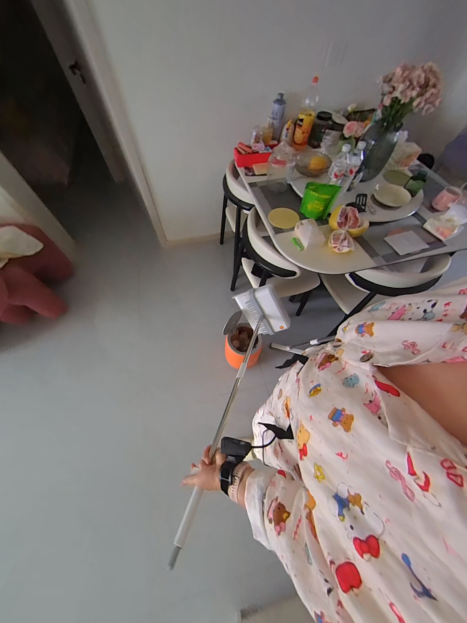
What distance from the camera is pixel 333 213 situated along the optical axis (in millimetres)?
954

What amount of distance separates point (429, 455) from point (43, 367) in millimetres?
2411

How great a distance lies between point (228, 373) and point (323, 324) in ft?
2.688

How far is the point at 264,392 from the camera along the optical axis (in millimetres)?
1401

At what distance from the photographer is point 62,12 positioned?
133.5 centimetres

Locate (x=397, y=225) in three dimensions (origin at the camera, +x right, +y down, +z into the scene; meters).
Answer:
(0.827, -0.433, 1.051)

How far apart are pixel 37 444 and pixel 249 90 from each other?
104.32 inches

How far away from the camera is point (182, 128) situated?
1339 mm

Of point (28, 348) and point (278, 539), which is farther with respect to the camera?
point (28, 348)

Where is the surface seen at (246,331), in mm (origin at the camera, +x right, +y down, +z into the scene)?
(82, 130, 1360)

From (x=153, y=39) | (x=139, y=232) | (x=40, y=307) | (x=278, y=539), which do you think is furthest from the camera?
(x=139, y=232)

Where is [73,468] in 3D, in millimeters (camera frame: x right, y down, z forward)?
(-1125, 1100, 1460)

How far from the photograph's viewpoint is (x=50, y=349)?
1.787 m

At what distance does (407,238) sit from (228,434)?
1401 mm

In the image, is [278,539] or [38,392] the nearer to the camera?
[278,539]

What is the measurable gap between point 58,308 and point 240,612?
6.905 feet

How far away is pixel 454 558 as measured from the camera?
13.0 centimetres

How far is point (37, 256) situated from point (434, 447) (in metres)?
2.090

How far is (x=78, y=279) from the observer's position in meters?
1.975

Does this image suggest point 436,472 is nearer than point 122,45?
Yes

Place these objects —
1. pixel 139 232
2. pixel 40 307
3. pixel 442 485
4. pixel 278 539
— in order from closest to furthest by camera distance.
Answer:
pixel 442 485
pixel 278 539
pixel 40 307
pixel 139 232

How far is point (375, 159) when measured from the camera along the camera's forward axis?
1125 millimetres

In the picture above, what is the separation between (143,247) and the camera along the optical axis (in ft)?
7.777
